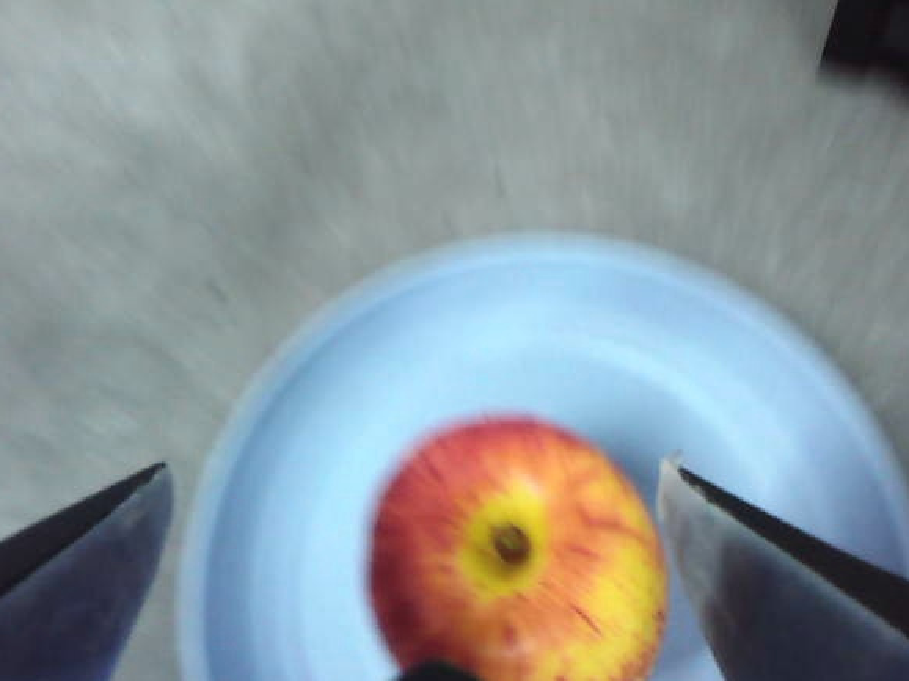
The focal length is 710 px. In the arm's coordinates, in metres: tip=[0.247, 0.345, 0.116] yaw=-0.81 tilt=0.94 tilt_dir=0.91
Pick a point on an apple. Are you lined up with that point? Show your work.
Apple: at (515, 575)
Spot straight below the gripper: (444, 522)
Error right in the image ≈ 0.014 m
Error up in the image ≈ -0.011 m
Image right, in the arm's axes = (cos(yaw), sin(yaw)) = (cos(-0.81), sin(-0.81)) = (0.689, -0.724)
Image up, in the arm's axes = (-sin(yaw), cos(yaw)) = (0.724, 0.689)
Move = error right * image right + error up * image up = 0.014 * (0.689, -0.724) + (-0.011) * (0.724, 0.689) = (0.002, -0.018) m
Goal = tip + move = (0.247, 0.345) + (0.002, -0.018) = (0.249, 0.327) m
Distance to move = sqrt(0.002^2 + (-0.018)^2) = 0.018 m
Lined up (within 0.02 m)? 0.018 < 0.02, so yes
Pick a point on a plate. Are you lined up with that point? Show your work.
Plate: at (383, 380)
Spot straight below the gripper: (444, 522)
Error right in the image ≈ -0.033 m
Error up in the image ≈ 0.077 m
Image right, in the arm's axes = (cos(yaw), sin(yaw)) = (cos(-0.81), sin(-0.81)) = (0.689, -0.724)
Image up, in the arm's axes = (-sin(yaw), cos(yaw)) = (0.724, 0.689)
Move = error right * image right + error up * image up = -0.033 * (0.689, -0.724) + 0.077 * (0.724, 0.689) = (0.033, 0.077) m
Goal = tip + move = (0.247, 0.345) + (0.033, 0.077) = (0.280, 0.422) m
Distance to move = sqrt(0.033^2 + 0.077^2) = 0.084 m
Lined up (within 0.02 m)? 0.084 >= 0.02, so no
